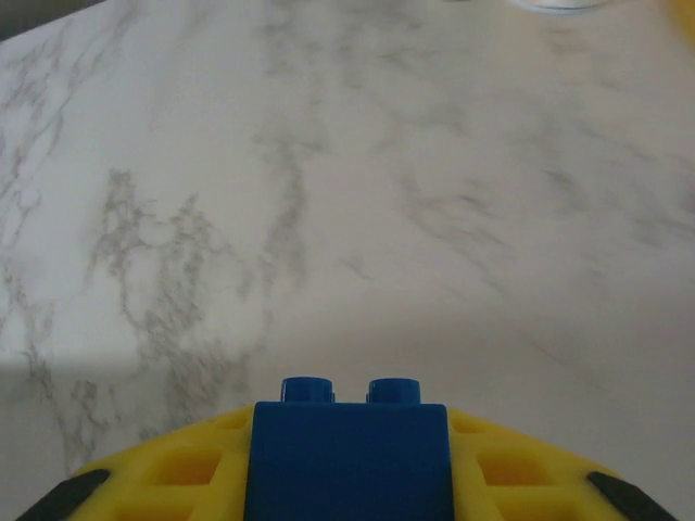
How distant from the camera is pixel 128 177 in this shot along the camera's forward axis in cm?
23.6

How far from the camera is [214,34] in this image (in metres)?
0.28

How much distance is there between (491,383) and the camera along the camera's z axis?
166mm

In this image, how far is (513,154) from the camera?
0.21 metres

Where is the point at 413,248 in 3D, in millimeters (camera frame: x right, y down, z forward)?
(30, -7, 194)

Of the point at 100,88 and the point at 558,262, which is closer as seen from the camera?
the point at 558,262

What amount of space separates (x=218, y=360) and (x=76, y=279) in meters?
0.09

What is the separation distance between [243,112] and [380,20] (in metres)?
0.10

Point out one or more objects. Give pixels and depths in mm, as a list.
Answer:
- blue brick (348,460): 66 mm

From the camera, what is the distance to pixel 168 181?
9.09 inches

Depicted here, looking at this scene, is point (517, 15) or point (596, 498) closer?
point (596, 498)

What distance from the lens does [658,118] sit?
20.2cm

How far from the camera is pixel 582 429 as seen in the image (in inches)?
6.10

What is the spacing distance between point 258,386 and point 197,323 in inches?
1.68

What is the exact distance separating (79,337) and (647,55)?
0.32m

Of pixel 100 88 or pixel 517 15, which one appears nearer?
pixel 517 15

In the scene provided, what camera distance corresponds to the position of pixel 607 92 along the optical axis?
0.697 feet

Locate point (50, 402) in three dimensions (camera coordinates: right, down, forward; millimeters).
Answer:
(-133, 62, 189)
